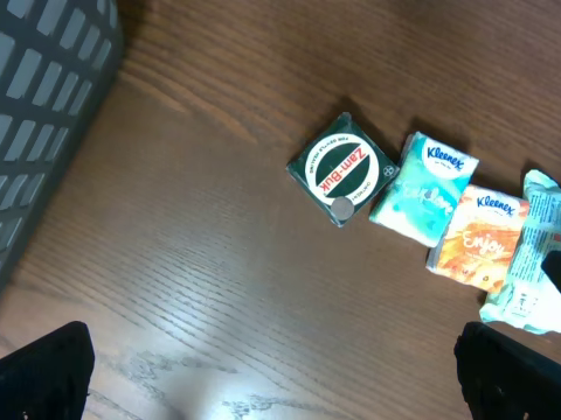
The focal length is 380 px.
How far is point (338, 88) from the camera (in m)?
0.306
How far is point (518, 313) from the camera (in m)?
0.288
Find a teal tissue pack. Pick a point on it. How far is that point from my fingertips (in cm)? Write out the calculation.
Where the fingertips would meet: at (266, 345), depth ≈ 9.5 cm
Teal tissue pack: at (414, 210), depth ≈ 28.0 cm
Ahead = object depth - fingertip depth = 28.0 - 9.5 = 18.5 cm
Right of the fingertips ≈ 10.7 cm
Down from the fingertips ≈ -3.4 cm
Total distance = √(ahead² + right² + down²) = √(18.5² + 10.7² + (-3.4)²) = 21.6 cm
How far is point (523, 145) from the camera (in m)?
0.306
